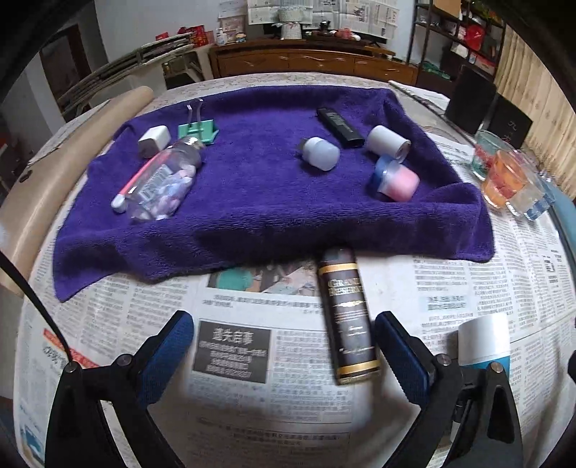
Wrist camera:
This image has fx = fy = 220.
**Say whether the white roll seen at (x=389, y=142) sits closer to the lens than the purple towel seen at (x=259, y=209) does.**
Nope.

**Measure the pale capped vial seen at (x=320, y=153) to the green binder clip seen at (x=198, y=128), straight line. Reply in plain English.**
I'd say 133 millimeters.

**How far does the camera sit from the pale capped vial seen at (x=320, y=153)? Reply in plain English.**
156 millimeters or so.

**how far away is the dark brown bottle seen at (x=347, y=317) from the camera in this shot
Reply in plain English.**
It's 107 millimeters away.

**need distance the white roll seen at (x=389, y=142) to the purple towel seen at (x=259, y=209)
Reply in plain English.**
Roughly 132 millimeters in a straight line.

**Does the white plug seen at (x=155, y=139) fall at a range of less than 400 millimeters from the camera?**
Yep.

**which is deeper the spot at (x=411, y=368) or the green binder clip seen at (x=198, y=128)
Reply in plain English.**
The more distant is the green binder clip seen at (x=198, y=128).

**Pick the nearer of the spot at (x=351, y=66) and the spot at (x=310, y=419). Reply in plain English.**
Should be the spot at (x=310, y=419).

